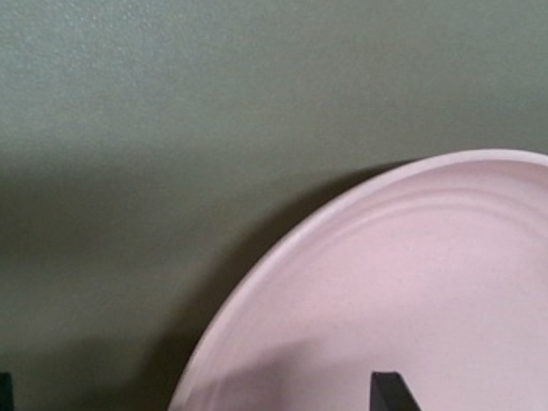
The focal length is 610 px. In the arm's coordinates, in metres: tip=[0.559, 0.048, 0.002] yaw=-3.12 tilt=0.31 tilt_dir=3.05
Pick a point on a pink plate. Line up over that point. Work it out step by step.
Pink plate: at (495, 275)
Where the gripper would land: (193, 385)
Error right in the picture ≈ 0.108 m
Error up in the picture ≈ 0.016 m
Picture right, in the arm's axes = (cos(yaw), sin(yaw)) = (cos(-3.12), sin(-3.12)) = (-1.000, -0.022)
Picture up, in the arm's axes = (-sin(yaw), cos(yaw)) = (0.022, -1.000)
Move = error right × picture right + error up × picture up = 0.108 × (-1.000, -0.022) + 0.016 × (0.022, -1.000) = (-0.108, -0.018) m
New position = tip + move = (0.559, 0.048) + (-0.108, -0.018) = (0.451, 0.030) m
Distance to move = √((-0.108)² + (-0.018)²) = 0.109 m
Already lined up (within 0.02 m)? 0.109 ≥ 0.02, so no
